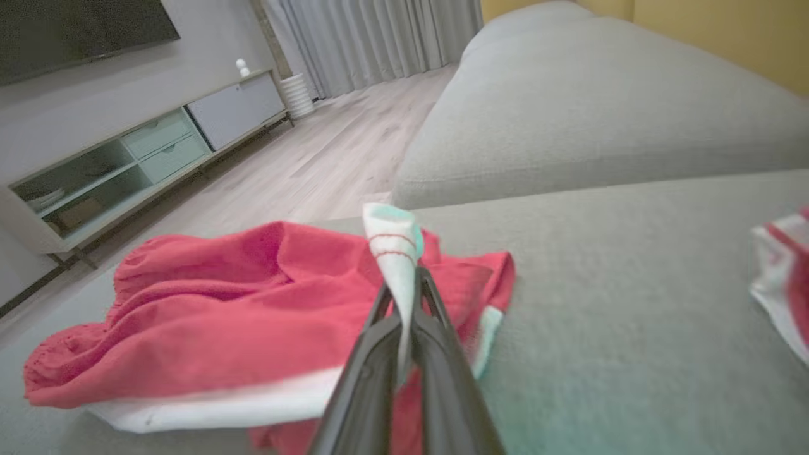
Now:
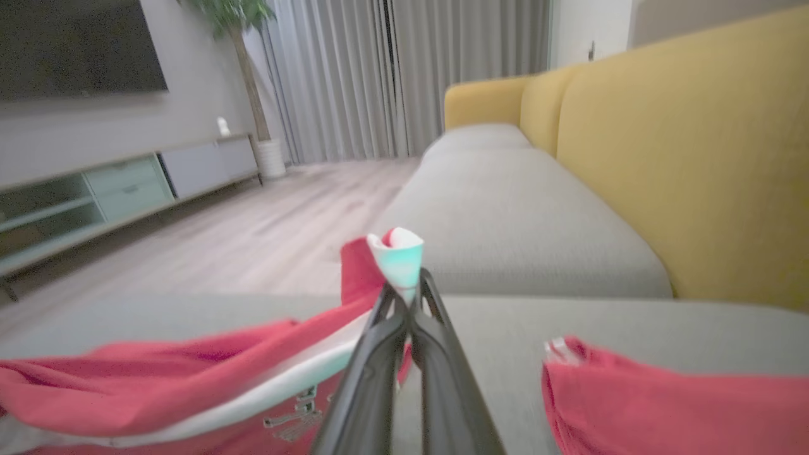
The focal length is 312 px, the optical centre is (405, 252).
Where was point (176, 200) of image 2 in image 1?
[213, 152]
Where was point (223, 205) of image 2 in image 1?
[259, 152]
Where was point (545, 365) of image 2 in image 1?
[805, 252]
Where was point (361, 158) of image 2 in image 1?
[391, 79]
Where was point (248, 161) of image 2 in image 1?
[274, 102]
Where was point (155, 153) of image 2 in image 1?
[182, 106]
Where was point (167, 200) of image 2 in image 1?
[205, 154]
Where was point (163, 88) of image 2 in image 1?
[174, 36]
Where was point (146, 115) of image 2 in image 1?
[165, 68]
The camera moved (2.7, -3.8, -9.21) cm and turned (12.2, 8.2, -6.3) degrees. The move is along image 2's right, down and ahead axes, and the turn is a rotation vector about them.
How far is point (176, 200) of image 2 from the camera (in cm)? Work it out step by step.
Same point in image 1: (213, 152)
Lens distortion: small
With the camera's turn undone = (213, 152) rotated by (-12.2, -8.2, 6.3) degrees = (168, 192)
Parallax in x = 168 - 176 = -8 px, too small to triangulate
Estimated depth ≈ 207.2 cm
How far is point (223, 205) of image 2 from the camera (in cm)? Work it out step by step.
Same point in image 1: (259, 152)
Lens distortion: small
With the camera's turn undone = (259, 152) rotated by (-12.2, -8.2, 6.3) degrees = (219, 199)
Parallax in y = 199 - 205 = -6 px, too small to triangulate
Estimated depth ≈ 245.6 cm
